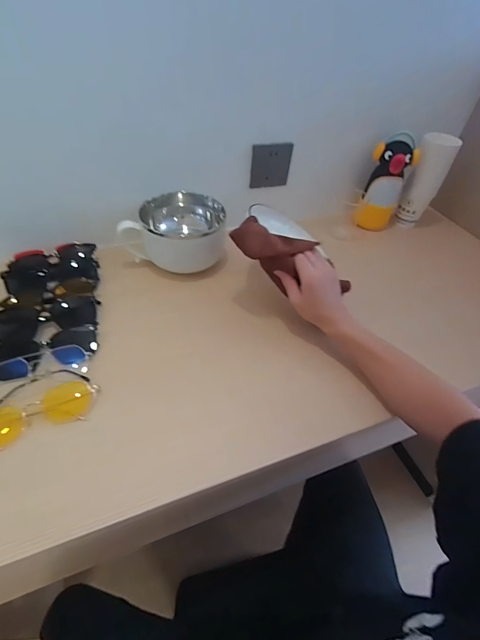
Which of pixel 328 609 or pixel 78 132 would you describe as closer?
pixel 328 609

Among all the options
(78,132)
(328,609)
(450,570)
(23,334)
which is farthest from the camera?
(78,132)

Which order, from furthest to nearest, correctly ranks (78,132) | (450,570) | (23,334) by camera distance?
1. (78,132)
2. (23,334)
3. (450,570)

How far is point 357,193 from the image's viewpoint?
28.08 inches

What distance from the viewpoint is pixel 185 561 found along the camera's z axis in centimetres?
79.9

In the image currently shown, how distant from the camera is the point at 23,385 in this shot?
41.9 centimetres

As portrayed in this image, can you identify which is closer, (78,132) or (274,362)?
(274,362)

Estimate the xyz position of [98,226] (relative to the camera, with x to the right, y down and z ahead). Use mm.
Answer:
(-294, -195, 672)

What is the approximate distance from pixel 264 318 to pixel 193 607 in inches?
20.61

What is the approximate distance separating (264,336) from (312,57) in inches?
24.70

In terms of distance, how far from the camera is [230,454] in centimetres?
52.6

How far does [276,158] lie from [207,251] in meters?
0.237

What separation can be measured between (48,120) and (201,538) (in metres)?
0.990

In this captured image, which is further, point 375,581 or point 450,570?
point 375,581

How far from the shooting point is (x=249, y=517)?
872mm

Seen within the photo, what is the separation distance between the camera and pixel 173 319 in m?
0.560

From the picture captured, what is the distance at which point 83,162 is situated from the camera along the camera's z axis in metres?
0.634

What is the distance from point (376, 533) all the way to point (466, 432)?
352mm

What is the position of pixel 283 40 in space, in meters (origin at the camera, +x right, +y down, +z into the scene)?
(0.097, -0.629, 0.727)

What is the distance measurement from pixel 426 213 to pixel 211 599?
92.1cm

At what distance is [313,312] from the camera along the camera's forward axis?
18.88 inches

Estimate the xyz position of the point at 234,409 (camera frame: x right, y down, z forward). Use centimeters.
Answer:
(-0.9, 15.0, 54.3)

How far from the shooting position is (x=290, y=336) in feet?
1.729
